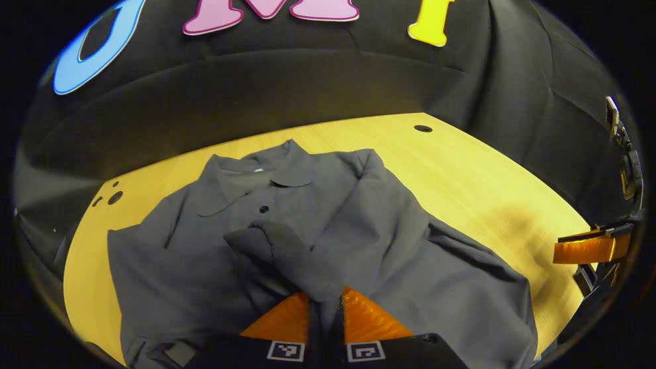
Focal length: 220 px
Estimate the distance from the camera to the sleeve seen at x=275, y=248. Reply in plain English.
15.7 centimeters, roughly.
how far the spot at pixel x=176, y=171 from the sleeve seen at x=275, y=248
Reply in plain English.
About 41.9 centimeters, straight-line.
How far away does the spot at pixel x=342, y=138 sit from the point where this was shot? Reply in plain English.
It's 47.8 centimeters away.
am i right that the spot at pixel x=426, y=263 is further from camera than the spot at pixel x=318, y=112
no
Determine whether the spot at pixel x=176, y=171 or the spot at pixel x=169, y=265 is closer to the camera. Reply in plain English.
The spot at pixel x=169, y=265, by the look of it.
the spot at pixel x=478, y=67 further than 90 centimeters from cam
no
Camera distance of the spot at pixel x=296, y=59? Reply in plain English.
Estimated at 37.7 centimeters.
